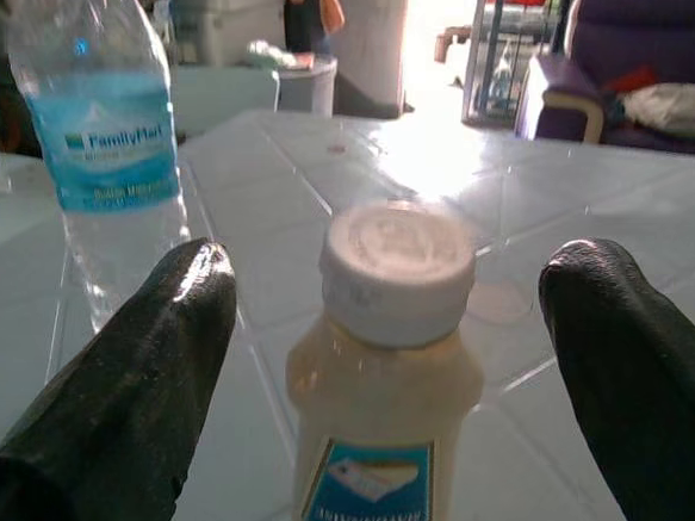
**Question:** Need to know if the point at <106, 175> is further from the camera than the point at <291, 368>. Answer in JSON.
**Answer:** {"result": true}

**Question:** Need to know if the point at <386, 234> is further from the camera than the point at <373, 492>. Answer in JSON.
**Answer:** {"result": false}

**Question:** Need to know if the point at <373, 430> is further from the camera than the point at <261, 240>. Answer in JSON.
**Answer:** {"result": false}

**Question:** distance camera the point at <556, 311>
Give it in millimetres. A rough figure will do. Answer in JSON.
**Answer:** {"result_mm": 93}

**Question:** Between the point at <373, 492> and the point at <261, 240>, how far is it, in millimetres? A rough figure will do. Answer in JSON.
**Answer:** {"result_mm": 283}

